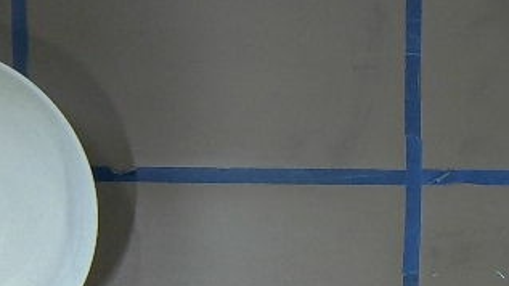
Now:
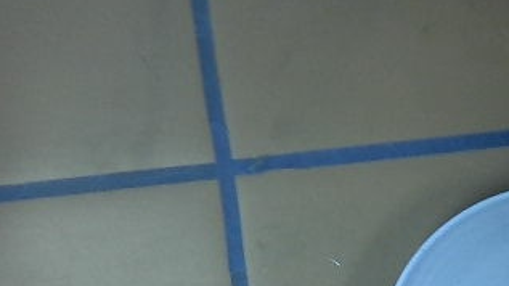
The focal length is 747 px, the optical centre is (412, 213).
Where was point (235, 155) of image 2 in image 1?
[424, 165]
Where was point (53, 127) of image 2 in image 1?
[263, 121]
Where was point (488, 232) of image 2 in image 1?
out of view
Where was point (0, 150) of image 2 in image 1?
[210, 136]
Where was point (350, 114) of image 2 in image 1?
out of view
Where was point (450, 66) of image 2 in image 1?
out of view
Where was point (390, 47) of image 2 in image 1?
out of view
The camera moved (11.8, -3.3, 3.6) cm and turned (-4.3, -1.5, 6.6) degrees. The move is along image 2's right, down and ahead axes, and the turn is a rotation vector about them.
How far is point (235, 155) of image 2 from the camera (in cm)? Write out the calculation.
Same point in image 1: (424, 165)
Lens distortion: small
Without the rotation = (424, 165) rotated by (4.3, 1.5, -6.6) degrees = (435, 106)
Shift in x = 435 − 235 = 200 px
Pixels from centre = 435 − 412 = 23 px
Depth = (focal length × move right − pixels from centre × move ahead) / shift = (747 × 11.8 − 23 × 3.6) / 200 = (8814.6 − 82.8) / 200 = 8731.8 / 200 = 43.7 cm
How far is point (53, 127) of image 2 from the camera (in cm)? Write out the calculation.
Same point in image 1: (263, 121)
Lens distortion: small
Without the rotation = (263, 121) rotated by (4.3, 1.5, -6.6) degrees = (269, 81)
Shift in x = 269 − 53 = 216 px
Pixels from centre = 269 − 412 = -143 px
Depth = (focal length × move right − pixels from centre × move ahead) / shift = (747 × 11.8 − (-143) × 3.6) / 216 = (8814.6 − (-514.8)) / 216 = 9329.4 / 216 = 43.2 cm
